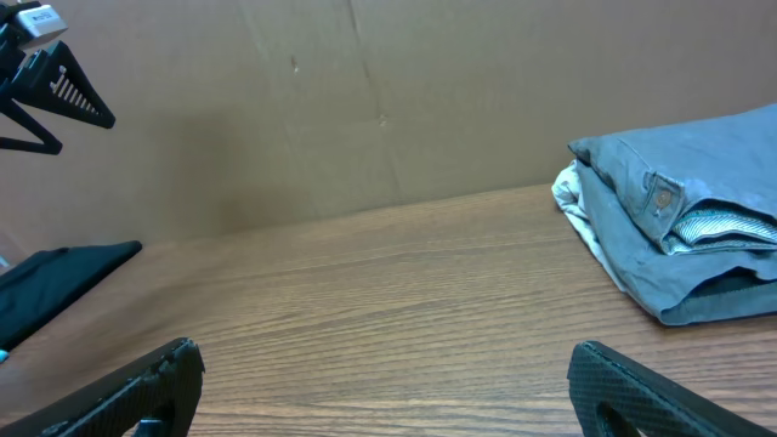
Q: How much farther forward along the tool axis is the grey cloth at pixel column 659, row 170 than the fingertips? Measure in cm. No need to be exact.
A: It's 26 cm.
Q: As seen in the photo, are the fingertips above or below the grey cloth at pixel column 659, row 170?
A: In the photo, the fingertips are below the grey cloth at pixel column 659, row 170.
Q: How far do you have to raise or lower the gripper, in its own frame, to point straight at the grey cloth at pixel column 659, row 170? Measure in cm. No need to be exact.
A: Move 4 cm down.
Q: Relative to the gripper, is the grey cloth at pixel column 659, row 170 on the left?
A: no
